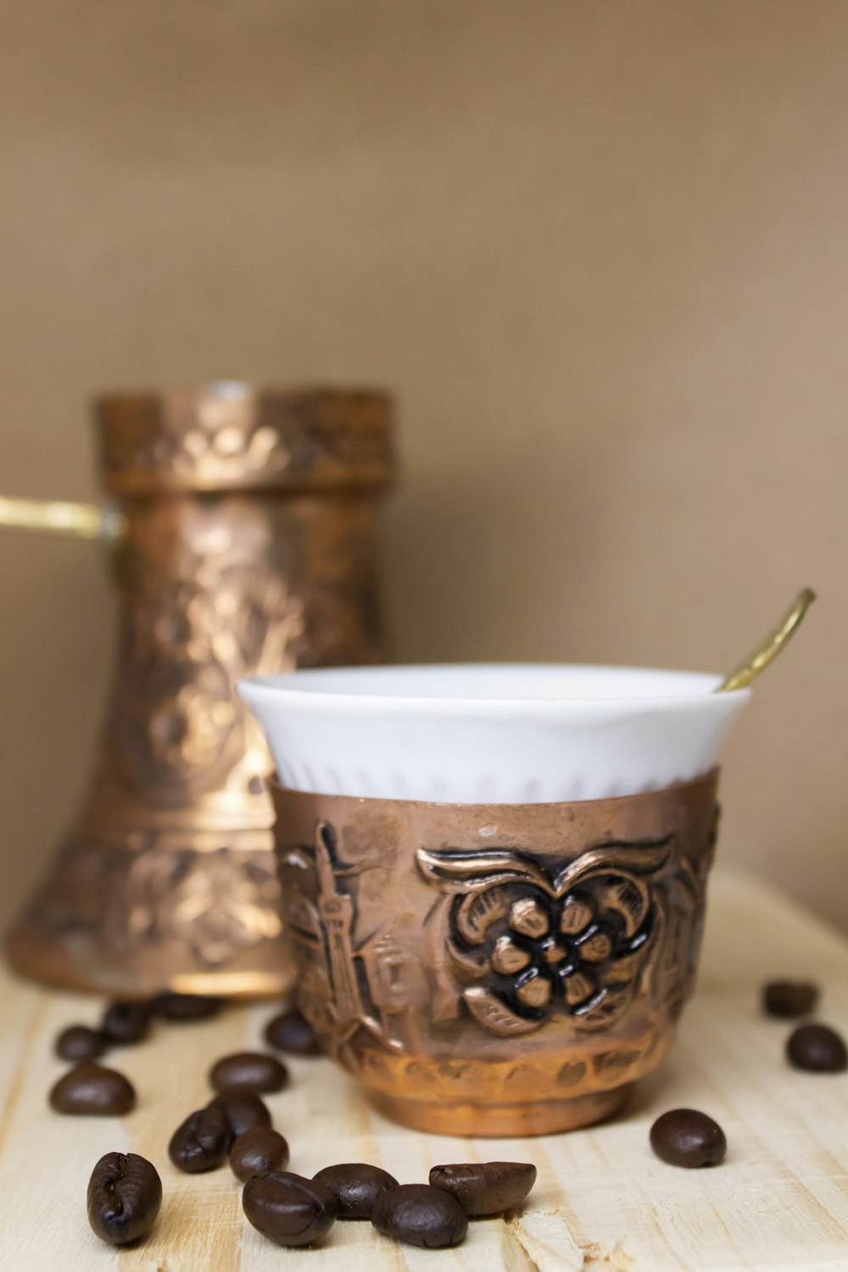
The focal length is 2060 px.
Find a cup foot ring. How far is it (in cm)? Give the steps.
Pixel: (501, 1113)
Edge pixels: (376, 1111), (618, 1111)
Size in the image = 618 − 376 = 242 px
Real size ≈ 3.1 cm
Depth = focal length × real size / size in the image = 2060 × 3.1 / 242 = 26.4 cm
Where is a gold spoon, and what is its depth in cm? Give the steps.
Pixel: (768, 645)
Edge pixels: (726, 692), (814, 592)
Size in the image = √((814 − 726)² + (692 − 592)²) = 133 px
Real size ≈ 1.8 cm
Depth = focal length × real size / size in the image = 2060 × 1.8 / 133 = 27.9 cm
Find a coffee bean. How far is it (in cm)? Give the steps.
Pixel: (486, 1185)
Edge pixels: (430, 1182), (532, 1185)
Size in the image = √((532 − 430)² + (1185 − 1182)²) = 102 px
Real size ≈ 1.2 cm
Depth = focal length × real size / size in the image = 2060 × 1.2 / 102 = 24.2 cm
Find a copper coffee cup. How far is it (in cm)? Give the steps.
Pixel: (496, 884)
Edge pixels: (477, 666), (515, 1132)
Size in the image = √((515 − 477)² + (1132 − 666)²) = 468 px
Real size ≈ 5.7 cm
Depth = focal length × real size / size in the image = 2060 × 5.7 / 468 = 25.1 cm
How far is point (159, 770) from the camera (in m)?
0.33
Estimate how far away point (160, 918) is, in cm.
32.3
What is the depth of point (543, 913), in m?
0.25
